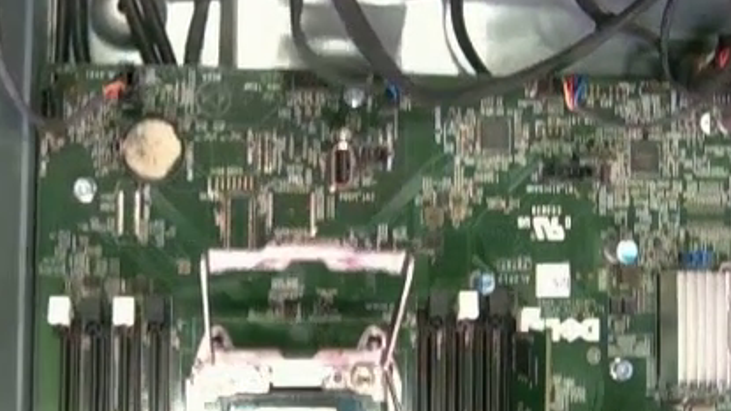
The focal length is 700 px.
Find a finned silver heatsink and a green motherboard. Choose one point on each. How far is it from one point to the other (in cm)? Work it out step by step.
Finned silver heatsink: pixel (726, 318), depth: about 25.2 cm
Green motherboard: pixel (511, 253), depth: about 25.6 cm
Offset in the image plane: about 8.1 cm
Depth offset = 25.6 - 25.2 = 0.4 cm
Straight-line distance = sqrt(offset in the image plane^2 + depth offset^2) = sqrt(8.1^2 + 0.4^2) = 8.1 cm
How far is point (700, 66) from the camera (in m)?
0.260
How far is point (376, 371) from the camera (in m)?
0.246
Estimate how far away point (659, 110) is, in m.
0.263
